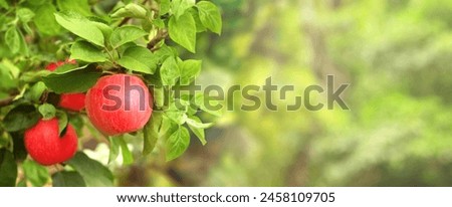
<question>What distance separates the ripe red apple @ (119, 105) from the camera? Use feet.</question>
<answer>5.0 feet.</answer>
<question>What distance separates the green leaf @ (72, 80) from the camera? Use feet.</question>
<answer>5.1 feet.</answer>
